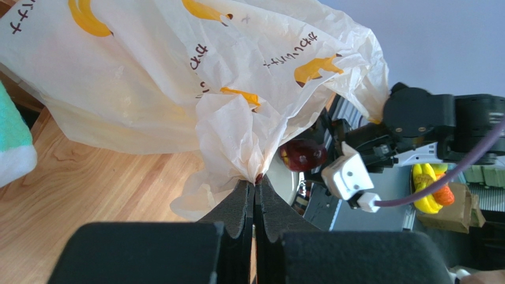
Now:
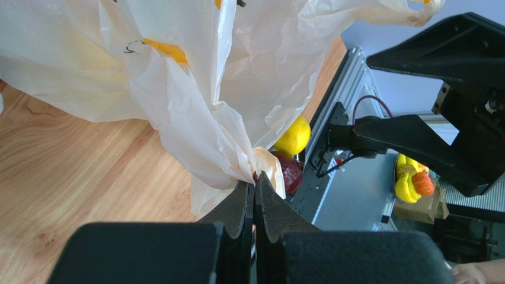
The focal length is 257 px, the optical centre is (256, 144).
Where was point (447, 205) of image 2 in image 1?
[482, 211]
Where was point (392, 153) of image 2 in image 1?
[406, 165]
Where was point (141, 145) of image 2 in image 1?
[153, 179]
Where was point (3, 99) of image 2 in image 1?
[36, 151]
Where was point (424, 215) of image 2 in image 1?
[457, 223]
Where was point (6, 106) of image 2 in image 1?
[38, 156]
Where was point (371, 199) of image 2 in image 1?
[389, 212]
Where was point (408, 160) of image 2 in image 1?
[423, 169]
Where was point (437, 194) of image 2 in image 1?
[468, 201]
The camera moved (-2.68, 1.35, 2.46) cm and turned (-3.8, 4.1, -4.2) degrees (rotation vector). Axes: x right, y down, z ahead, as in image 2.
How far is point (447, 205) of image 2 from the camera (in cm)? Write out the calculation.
Match in image 1: (482, 211)
Lens distortion: small
With the camera's turn undone = (482, 211) rotated by (3.8, -4.1, 4.2) degrees = (444, 204)
Shift in x = 444 - 447 = -3 px, too small to triangulate
Depth by eye ≈ 377.3 cm
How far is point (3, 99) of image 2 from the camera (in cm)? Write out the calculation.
Match in image 1: (36, 151)
Lens distortion: small
With the camera's turn undone = (36, 151) rotated by (3.8, -4.1, 4.2) degrees = (2, 116)
Shift in y = 116 - 99 = 17 px
Pixels from centre = 116 - 144 = -28 px
Depth = (focal length · move down - pixels from centre · move ahead) / shift = (257 · 1.35 - (-28) · 2.46) / 17 = (346.95 - (-68.88)) / 17 = 415.83 / 17 = 24.5 cm
